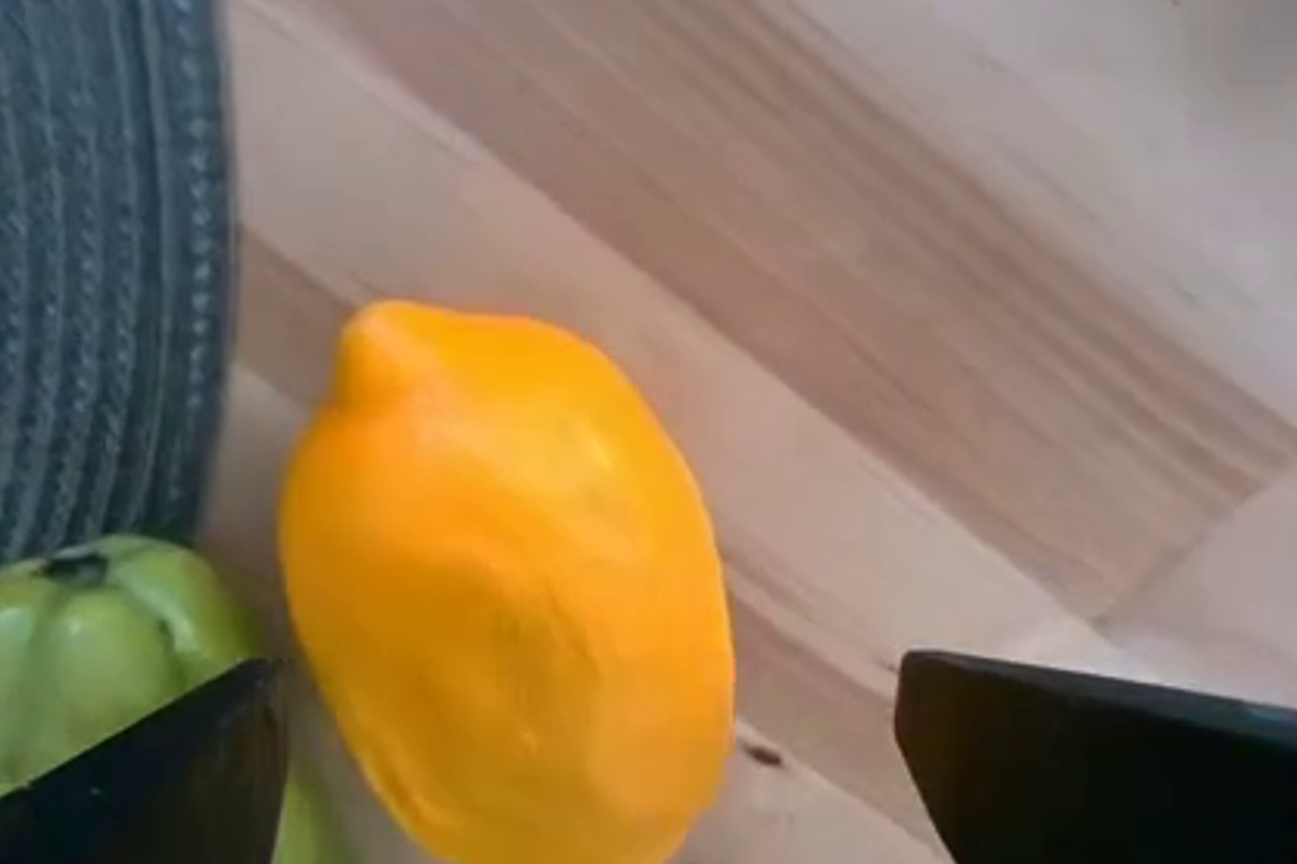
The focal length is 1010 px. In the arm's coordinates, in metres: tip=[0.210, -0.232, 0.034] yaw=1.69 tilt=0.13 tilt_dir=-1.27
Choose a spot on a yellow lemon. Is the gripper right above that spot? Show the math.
Yellow lemon: at (503, 597)
Spot straight below the gripper: (598, 687)
Offset right in the picture ≈ -0.010 m
Offset up in the picture ≈ 0.010 m
Picture right, in the arm's axes = (cos(yaw), sin(yaw)) = (cos(1.69), sin(1.69)) = (-0.119, 0.993)
Picture up, in the arm's axes = (-sin(yaw), cos(yaw)) = (-0.993, -0.119)
Move = offset right * picture right + offset up * picture up = -0.010 * (-0.119, 0.993) + 0.010 * (-0.993, -0.119) = (-0.009, -0.011) m
New position = tip + move = (0.210, -0.232) + (-0.009, -0.011) = (0.201, -0.243) m
Distance to move = sqrt((-0.009)^2 + (-0.011)^2) = 0.014 m
Lined up (within 0.02 m)? 0.014 < 0.02, so yes
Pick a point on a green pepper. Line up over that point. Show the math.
Green pepper: at (67, 662)
Spot straight below the gripper: (598, 687)
Offset right in the picture ≈ -0.059 m
Offset up in the picture ≈ 0.001 m
Picture right, in the arm's axes = (cos(yaw), sin(yaw)) = (cos(1.69), sin(1.69)) = (-0.119, 0.993)
Picture up, in the arm's axes = (-sin(yaw), cos(yaw)) = (-0.993, -0.119)
Move = offset right * picture right + offset up * picture up = -0.059 * (-0.119, 0.993) + 0.001 * (-0.993, -0.119) = (0.006, -0.059) m
New position = tip + move = (0.210, -0.232) + (0.006, -0.059) = (0.216, -0.291) m
Distance to move = sqrt(0.006^2 + (-0.059)^2) = 0.059 m
Lined up before moving (within 0.02 m)? 0.059 >= 0.02, so no
